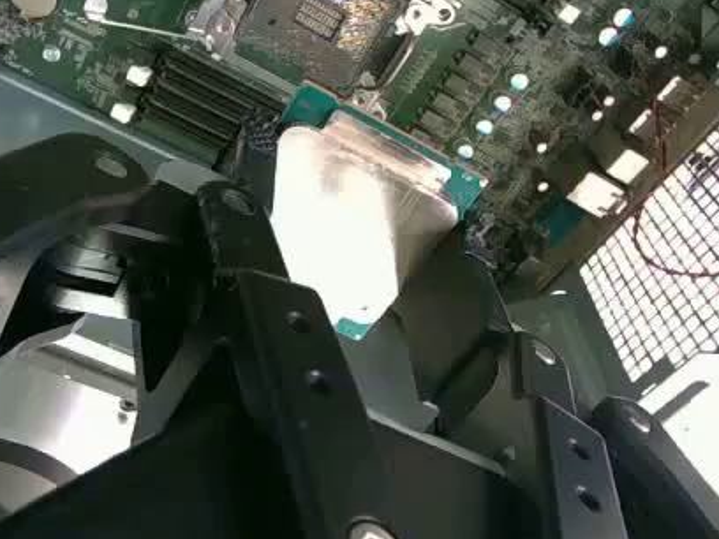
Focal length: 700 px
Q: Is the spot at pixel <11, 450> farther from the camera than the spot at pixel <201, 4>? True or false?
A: True
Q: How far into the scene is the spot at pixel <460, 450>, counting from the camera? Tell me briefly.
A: The depth is 0.092 m.
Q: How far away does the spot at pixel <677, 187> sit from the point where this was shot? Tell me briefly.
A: It's about 0.309 m away.
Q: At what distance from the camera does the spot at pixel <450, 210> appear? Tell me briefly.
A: Depth: 0.151 m.
